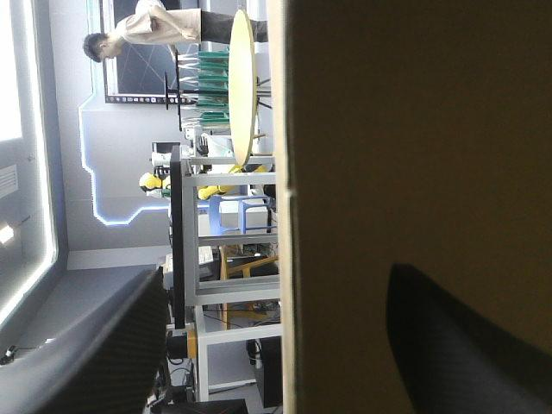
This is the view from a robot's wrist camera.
Q1. Looking at this photo, what's the depth of the point at (59, 86) (feet)? Answer in JSON.
A1. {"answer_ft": 16.4}

Q2. Distance from the point at (52, 254) to the point at (425, 382) (feet)? Answer in JSON.
A2. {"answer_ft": 18.7}

Q3. Determine whether the point at (425, 382) or the point at (74, 165) is closer to the camera. Answer in JSON.
A3. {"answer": "point at (425, 382)"}

Q4. How far away from the viewer does the point at (91, 199) sit (feet)? Answer in JSON.
A4. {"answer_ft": 17.5}

Q5. Could you estimate how far the point at (404, 339) is from the camera (feet)? Answer in JSON.
A5. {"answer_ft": 0.3}

Q6. What is the distance between the camera and the point at (52, 254) (feet)? Answer in JSON.
A6. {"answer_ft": 16.7}

Q7. How far away does the point at (469, 316) sit from the point where this was shot (feet)? Answer in JSON.
A7. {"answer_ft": 0.3}

Q8. Distance, the point at (91, 199) to the point at (404, 339) (feet)? Answer in JSON.
A8. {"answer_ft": 18.7}

